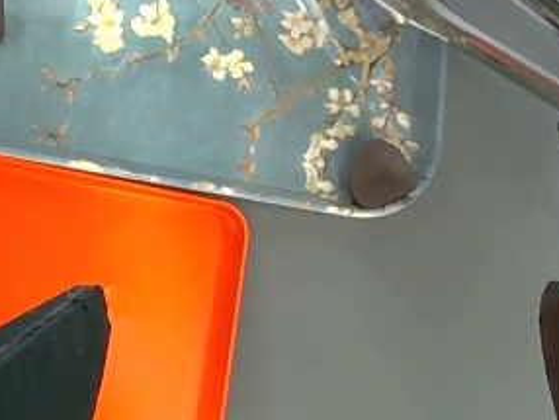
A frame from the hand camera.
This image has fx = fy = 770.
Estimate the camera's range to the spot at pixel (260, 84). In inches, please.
About 14.7 inches
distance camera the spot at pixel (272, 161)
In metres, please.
About 0.369 metres
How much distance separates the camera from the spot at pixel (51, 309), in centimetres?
About 13.1 centimetres
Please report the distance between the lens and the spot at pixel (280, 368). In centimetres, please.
About 35.3 centimetres
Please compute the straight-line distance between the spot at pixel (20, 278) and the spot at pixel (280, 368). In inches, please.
About 4.8 inches
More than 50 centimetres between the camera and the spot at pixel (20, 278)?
No
